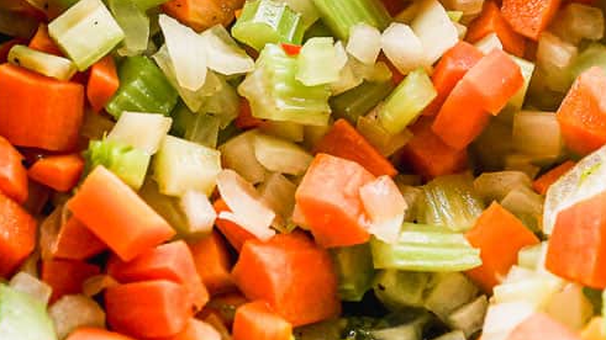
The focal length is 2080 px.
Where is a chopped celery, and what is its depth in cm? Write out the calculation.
Location: (425, 250)
Edge pixels: (370, 249), (477, 251)
Size in the image = sqrt((477 - 370)^2 + (251 - 249)^2) = 107 px
Actual size: about 2.0 cm
Depth = focal length * actual size / size in the image = 2080 * 2.0 / 107 = 38.9 cm
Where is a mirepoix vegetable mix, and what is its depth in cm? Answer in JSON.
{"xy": [475, 132], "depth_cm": 39.9}
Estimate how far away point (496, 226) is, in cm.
38.5
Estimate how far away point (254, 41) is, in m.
0.399
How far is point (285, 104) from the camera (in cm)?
39.1
